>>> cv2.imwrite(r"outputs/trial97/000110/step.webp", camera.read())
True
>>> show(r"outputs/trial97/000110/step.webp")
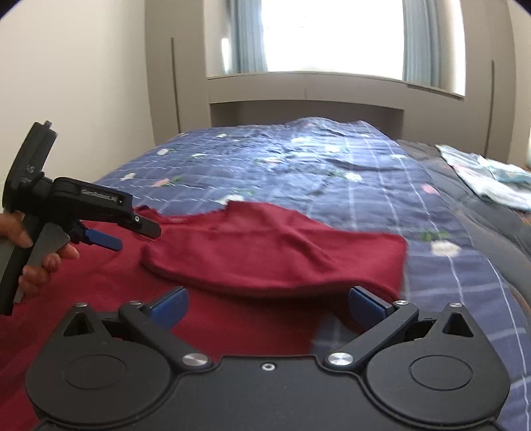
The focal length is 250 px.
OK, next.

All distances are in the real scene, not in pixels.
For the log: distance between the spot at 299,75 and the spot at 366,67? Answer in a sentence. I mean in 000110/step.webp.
Going straight from the spot at 299,75 to the spot at 366,67 covers 80 cm.
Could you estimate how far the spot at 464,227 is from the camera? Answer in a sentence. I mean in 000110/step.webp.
In camera coordinates, the spot at 464,227 has a depth of 31 cm.
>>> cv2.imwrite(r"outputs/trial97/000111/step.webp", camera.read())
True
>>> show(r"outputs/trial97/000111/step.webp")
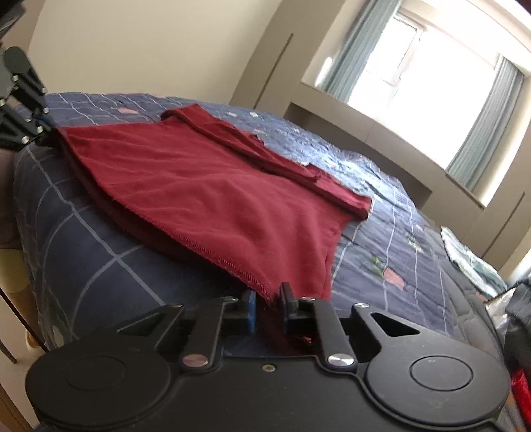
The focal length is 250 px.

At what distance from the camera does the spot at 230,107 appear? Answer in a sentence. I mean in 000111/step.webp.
The z-distance from the camera to the spot at 230,107 is 93 cm.
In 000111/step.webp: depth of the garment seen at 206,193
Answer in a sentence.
Relative to the camera, the garment seen at 206,193 sits at a depth of 24 cm.
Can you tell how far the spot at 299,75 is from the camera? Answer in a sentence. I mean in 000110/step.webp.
The picture puts the spot at 299,75 at a depth of 137 cm.
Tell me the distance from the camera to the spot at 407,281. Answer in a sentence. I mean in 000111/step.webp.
Along the camera's viewing axis, the spot at 407,281 is 34 cm out.
